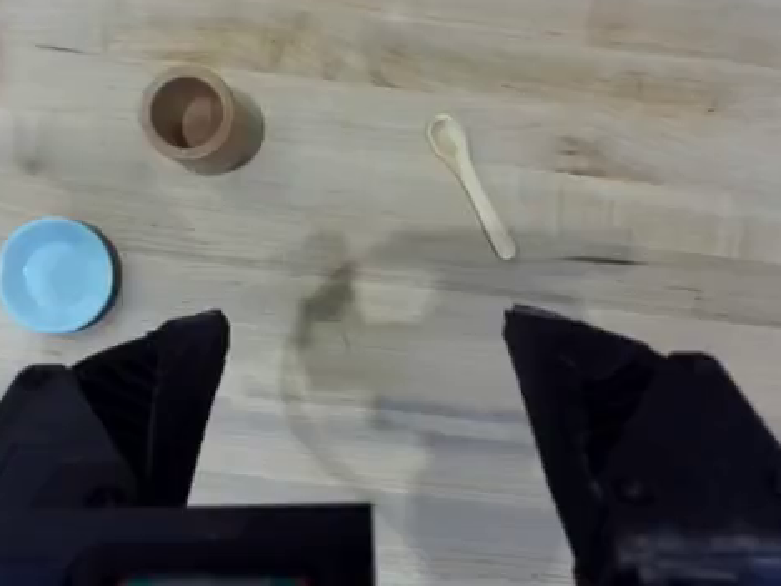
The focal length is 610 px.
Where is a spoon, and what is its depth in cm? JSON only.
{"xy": [470, 183], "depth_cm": 42.4}
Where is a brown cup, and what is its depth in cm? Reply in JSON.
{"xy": [192, 114], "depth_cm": 40.9}
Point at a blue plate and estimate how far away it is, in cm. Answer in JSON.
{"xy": [55, 273], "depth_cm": 41.8}
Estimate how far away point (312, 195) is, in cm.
42.6
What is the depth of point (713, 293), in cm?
43.3
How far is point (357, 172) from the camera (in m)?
0.427
